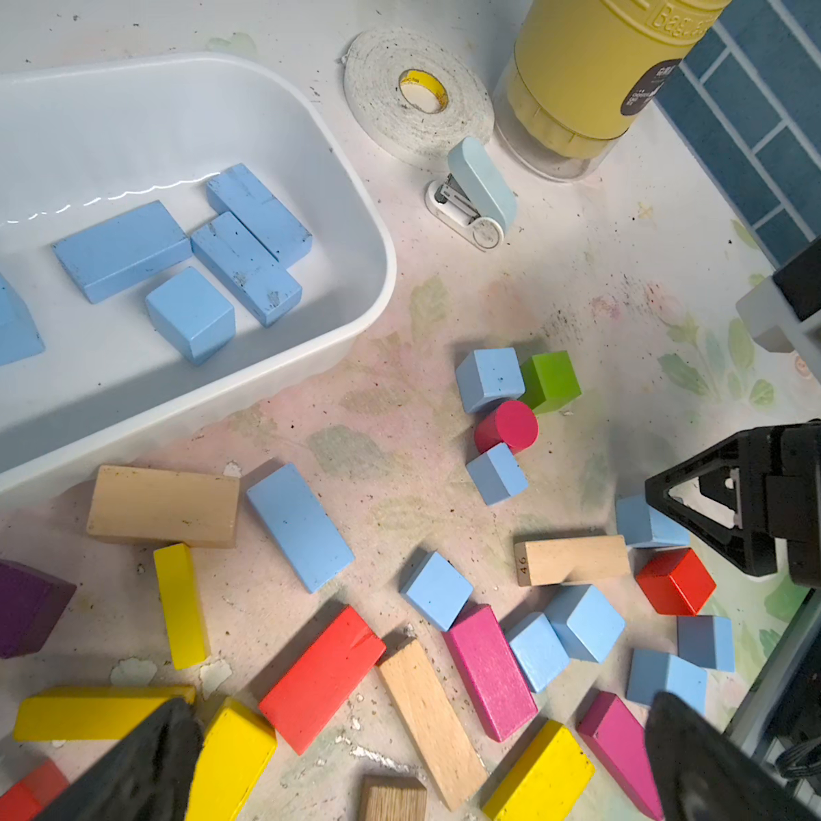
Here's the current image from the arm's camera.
distance from the wooden block located at column 148, row 505 to the purple cube located at column 7, row 603 is roughly 59 millimetres
The estimate for the length of the blue block located at column 280, row 497 is 59 millimetres.
Looking at the purple cube and the white tray, what sits nearer the lens is the purple cube.
When the wooden block located at column 148, row 505 and the blue block located at column 280, row 497 are compared by camera distance, the farther is the blue block.
